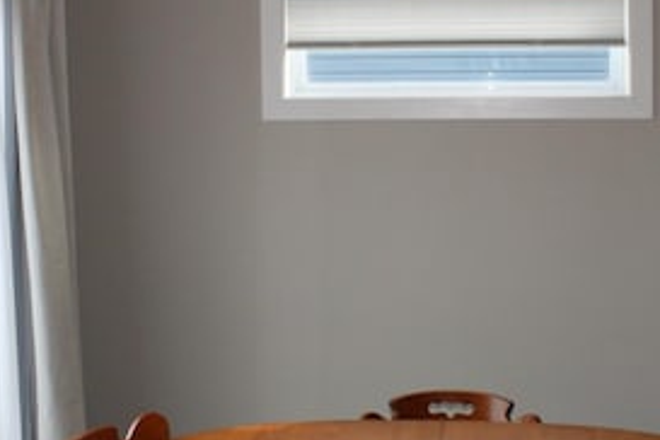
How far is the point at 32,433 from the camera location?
4.07 meters

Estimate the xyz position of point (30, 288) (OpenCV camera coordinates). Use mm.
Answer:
(-961, 221, 3983)

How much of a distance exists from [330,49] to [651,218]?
1.30 metres

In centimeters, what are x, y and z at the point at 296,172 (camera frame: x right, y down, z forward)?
(-12, -17, 444)

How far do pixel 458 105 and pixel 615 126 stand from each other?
0.56 m

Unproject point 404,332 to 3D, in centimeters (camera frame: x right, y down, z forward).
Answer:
(27, 40, 445)

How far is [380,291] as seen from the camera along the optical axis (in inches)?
175

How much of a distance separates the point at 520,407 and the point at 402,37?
4.58ft

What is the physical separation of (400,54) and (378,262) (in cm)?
75

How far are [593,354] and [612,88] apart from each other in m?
0.95

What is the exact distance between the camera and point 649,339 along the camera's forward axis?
4385 mm

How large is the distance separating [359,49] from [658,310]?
142 centimetres

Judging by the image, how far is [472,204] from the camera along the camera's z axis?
4390 mm

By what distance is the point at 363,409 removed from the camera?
4.49 metres

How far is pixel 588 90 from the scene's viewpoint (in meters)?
4.40

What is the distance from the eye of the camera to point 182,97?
176 inches

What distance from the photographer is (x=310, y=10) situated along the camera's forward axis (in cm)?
446

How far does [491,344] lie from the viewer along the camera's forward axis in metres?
4.42
